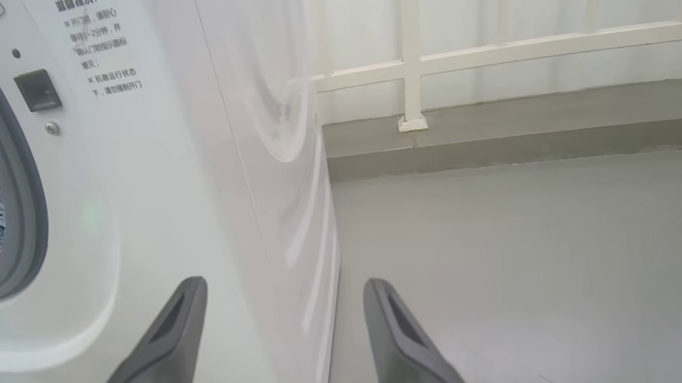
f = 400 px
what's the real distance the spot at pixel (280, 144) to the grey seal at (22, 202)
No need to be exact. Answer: 22 centimeters
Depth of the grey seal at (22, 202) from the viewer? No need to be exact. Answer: 25 centimeters
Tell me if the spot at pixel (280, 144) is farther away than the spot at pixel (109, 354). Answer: yes
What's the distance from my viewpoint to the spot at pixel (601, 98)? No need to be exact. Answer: 114 centimeters
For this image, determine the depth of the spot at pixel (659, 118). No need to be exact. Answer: 99 centimeters
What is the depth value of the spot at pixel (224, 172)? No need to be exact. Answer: 24 centimeters
